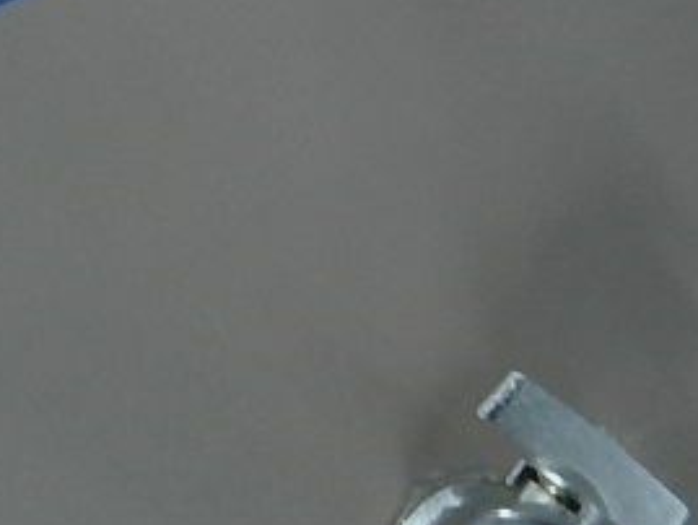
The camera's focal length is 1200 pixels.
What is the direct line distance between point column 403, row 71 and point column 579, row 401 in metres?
0.095 metres
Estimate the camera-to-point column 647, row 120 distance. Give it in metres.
0.311 metres
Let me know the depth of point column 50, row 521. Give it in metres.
0.302 metres
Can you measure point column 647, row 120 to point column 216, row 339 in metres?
0.124 metres
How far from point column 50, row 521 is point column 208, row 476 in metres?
0.040 metres
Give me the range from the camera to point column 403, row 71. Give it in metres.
0.308 metres
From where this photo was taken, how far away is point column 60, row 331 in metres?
0.302 metres
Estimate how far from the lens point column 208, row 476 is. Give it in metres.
0.304 metres
